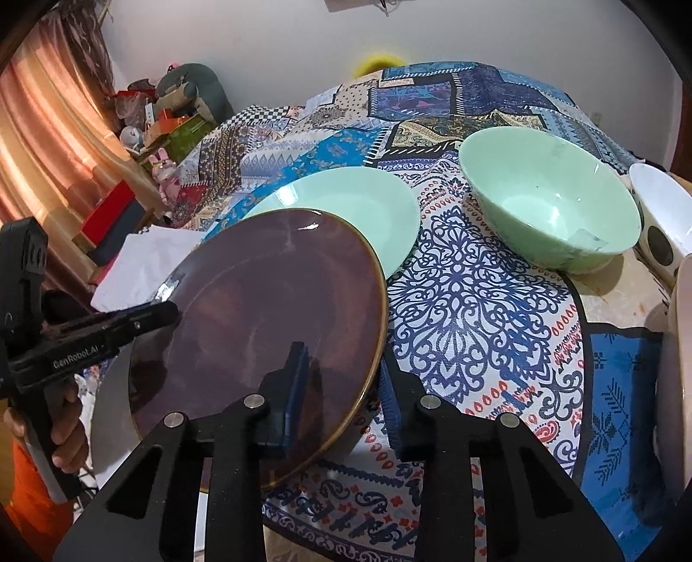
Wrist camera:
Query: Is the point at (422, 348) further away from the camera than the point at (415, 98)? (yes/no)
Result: no
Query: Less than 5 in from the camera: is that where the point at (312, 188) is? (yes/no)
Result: no
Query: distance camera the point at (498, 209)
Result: about 4.7 in
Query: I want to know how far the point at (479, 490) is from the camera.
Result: about 3.0 in
